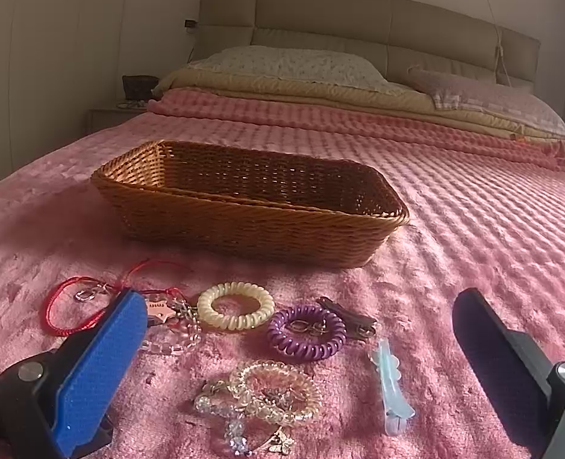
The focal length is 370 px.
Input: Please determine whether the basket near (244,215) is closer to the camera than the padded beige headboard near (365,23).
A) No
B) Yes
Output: B
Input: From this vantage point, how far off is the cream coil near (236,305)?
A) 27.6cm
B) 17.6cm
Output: A
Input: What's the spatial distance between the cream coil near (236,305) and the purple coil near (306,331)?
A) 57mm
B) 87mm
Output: A
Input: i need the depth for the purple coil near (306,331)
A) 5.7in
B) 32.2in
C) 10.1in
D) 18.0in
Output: C
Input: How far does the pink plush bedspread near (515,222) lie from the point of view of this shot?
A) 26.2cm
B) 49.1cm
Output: B
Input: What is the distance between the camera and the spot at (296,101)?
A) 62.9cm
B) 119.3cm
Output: B
